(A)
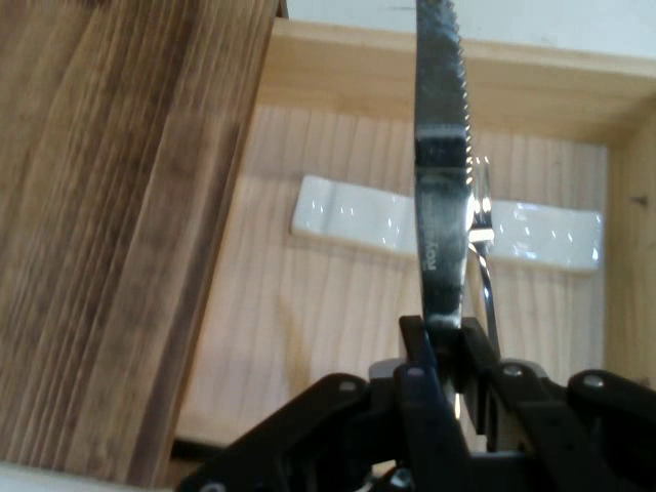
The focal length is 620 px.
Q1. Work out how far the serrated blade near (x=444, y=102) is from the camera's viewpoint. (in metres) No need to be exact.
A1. The camera is 0.15 m from the serrated blade near (x=444, y=102).

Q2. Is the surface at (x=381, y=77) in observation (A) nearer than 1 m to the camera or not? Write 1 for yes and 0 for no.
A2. 1

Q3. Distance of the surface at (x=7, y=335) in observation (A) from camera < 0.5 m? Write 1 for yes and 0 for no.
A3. 1

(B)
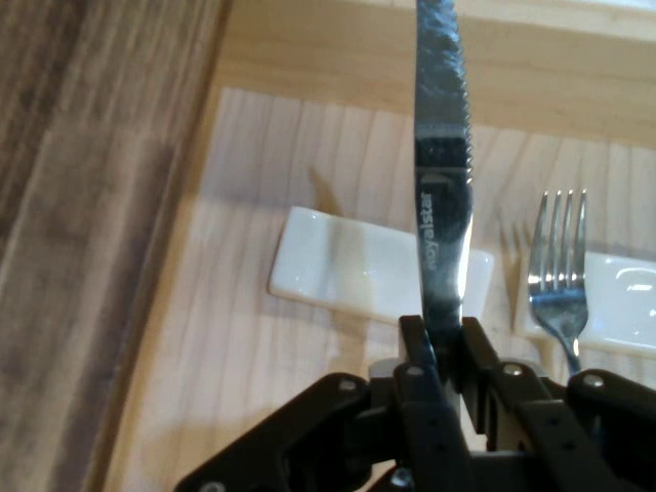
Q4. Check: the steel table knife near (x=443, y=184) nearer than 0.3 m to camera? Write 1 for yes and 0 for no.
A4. 1

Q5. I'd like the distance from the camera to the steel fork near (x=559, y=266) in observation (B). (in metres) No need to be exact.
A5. 0.30 m.

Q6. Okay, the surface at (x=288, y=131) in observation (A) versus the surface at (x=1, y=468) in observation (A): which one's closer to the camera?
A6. Going with the surface at (x=1, y=468) in observation (A).

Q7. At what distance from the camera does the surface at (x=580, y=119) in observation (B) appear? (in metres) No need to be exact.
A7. I'd say 0.32 m.

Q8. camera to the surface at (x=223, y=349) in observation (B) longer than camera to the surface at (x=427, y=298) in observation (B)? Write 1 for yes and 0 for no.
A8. 1

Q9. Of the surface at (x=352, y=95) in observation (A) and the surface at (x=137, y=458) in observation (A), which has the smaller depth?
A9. It looks like the surface at (x=137, y=458) in observation (A) is nearer.

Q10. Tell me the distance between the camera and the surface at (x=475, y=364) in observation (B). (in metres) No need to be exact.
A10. Estimated at 0.15 m.

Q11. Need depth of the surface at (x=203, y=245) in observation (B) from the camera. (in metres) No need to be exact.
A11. That's 0.33 m.

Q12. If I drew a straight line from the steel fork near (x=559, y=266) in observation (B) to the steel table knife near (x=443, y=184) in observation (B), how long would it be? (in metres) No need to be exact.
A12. Looks like 0.16 m.

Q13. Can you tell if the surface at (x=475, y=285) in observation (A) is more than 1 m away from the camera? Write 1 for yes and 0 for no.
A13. 0

